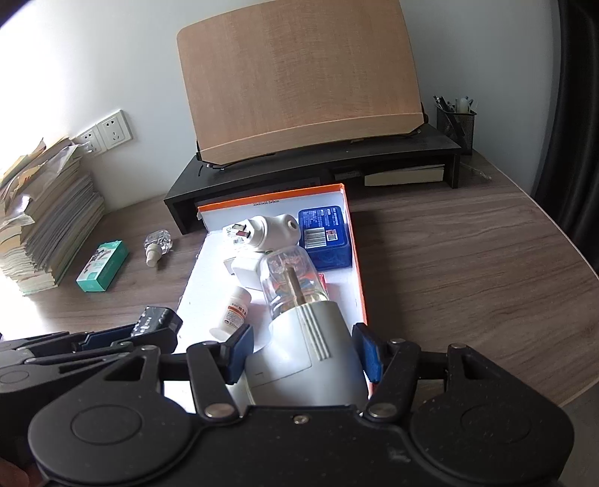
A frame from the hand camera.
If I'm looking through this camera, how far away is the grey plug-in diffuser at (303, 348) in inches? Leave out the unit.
4.2
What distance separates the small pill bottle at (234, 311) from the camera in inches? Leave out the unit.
11.1
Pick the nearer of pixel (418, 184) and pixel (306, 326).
pixel (306, 326)
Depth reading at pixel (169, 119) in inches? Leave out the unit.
20.5
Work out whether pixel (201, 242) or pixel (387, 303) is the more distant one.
pixel (201, 242)
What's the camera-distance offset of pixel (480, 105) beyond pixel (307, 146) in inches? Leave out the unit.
2.5
